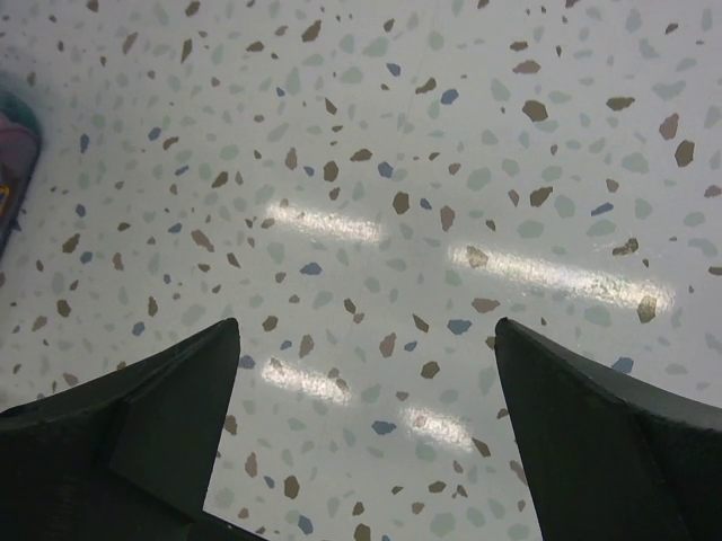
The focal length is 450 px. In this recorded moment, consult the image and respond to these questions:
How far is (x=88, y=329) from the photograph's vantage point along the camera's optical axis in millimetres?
442

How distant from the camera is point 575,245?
33.7cm

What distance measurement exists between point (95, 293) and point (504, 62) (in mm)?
442

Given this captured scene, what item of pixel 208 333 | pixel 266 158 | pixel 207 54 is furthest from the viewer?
pixel 207 54

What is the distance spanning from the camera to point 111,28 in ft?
1.551

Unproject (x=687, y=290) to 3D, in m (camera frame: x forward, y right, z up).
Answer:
(0.315, 0.228, -0.009)

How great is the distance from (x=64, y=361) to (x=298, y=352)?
25.6cm

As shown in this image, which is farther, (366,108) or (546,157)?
(366,108)

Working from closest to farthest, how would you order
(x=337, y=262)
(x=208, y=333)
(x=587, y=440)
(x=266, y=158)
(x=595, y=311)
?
(x=587, y=440), (x=208, y=333), (x=595, y=311), (x=337, y=262), (x=266, y=158)

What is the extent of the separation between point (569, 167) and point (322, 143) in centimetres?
20.8

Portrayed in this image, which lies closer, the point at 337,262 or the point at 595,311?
the point at 595,311

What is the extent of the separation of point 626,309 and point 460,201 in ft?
0.487

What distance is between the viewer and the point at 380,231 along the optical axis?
0.376m

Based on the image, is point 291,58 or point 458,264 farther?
point 291,58

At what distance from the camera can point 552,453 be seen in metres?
0.103

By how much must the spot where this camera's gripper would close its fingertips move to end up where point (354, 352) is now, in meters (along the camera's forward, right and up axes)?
(0.222, -0.011, -0.045)

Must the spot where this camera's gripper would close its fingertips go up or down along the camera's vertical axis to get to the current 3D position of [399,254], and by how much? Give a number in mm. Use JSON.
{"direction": "up", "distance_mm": 37}

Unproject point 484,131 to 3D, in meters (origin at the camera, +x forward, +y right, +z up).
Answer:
(0.363, 0.094, 0.120)

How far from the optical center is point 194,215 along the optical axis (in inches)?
16.66

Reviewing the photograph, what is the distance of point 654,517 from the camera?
0.069 meters

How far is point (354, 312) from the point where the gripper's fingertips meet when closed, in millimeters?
226

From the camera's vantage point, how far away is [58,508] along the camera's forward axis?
6.5cm

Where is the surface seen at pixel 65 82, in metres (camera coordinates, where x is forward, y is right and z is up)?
(0.481, -0.334, 0.214)

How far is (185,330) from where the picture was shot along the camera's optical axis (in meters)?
0.414

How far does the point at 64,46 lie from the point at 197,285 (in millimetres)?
326

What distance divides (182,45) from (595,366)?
495 millimetres

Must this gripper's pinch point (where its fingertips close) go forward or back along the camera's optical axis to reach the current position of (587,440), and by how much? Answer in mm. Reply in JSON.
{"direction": "back", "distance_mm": 62}
